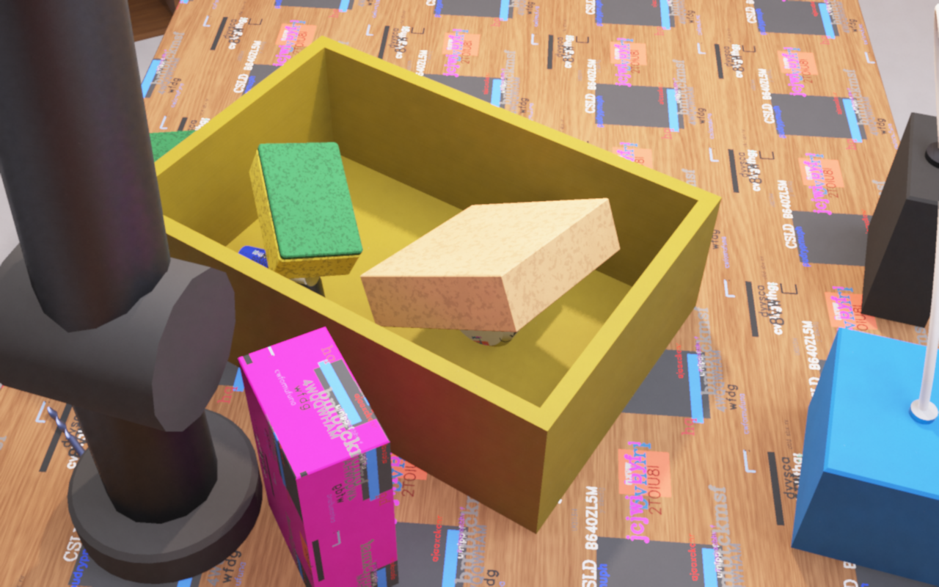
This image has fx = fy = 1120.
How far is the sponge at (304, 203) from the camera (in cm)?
86.5
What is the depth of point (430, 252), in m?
0.807
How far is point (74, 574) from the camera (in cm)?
75.2
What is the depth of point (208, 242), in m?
0.801
